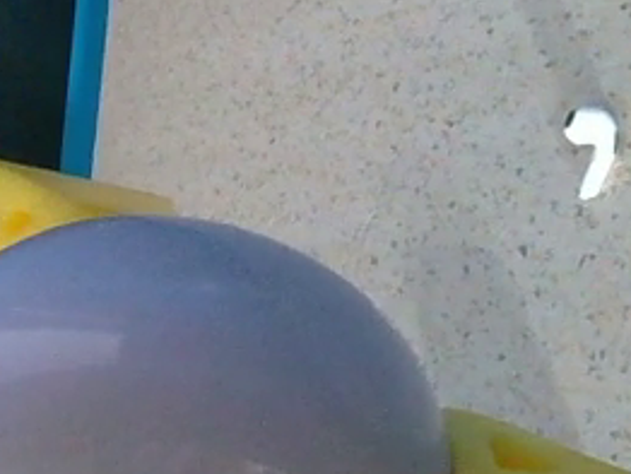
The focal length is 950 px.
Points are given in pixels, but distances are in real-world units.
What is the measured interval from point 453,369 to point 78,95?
44.1 centimetres

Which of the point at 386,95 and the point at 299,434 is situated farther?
the point at 386,95

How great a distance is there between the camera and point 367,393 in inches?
2.97

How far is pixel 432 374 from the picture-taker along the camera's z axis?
0.393m

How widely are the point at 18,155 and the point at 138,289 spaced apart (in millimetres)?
678

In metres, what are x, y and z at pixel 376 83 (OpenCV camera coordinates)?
(0.027, -0.069, 0.426)

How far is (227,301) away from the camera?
7.4 centimetres

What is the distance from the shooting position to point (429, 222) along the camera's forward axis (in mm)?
397

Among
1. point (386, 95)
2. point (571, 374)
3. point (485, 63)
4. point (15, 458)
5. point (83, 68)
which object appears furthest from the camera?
point (83, 68)

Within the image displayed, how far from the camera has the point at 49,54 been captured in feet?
2.362

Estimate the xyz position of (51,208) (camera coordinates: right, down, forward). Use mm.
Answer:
(-33, -3, 115)

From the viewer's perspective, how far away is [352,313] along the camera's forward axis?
7.9cm

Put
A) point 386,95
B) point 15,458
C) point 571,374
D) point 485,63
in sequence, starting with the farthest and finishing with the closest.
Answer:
point 386,95 > point 485,63 > point 571,374 > point 15,458

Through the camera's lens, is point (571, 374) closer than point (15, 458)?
No

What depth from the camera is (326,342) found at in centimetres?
7.5

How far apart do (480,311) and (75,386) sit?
1.032 feet

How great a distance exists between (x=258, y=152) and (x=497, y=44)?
0.160 m

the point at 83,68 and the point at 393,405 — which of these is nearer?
the point at 393,405

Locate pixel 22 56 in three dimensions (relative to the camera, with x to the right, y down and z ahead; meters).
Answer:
(-0.228, -0.140, 0.706)

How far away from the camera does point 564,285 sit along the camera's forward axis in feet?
1.135

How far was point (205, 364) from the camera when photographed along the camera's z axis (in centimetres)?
7.1

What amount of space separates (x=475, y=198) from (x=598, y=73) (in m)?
0.068
